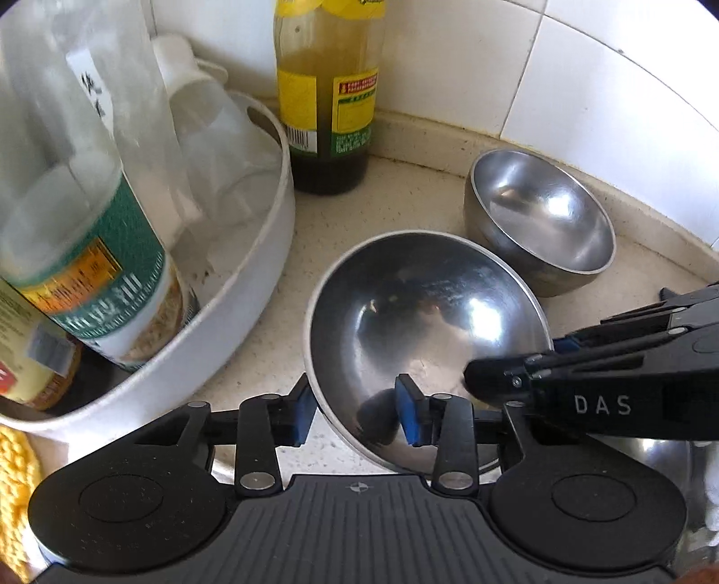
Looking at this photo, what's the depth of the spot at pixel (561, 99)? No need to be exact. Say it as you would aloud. eight inches
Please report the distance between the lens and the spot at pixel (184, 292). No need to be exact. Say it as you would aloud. six inches
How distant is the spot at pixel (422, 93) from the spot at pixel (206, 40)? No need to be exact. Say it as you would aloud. eight inches
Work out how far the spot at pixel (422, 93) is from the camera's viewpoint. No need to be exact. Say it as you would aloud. nine inches
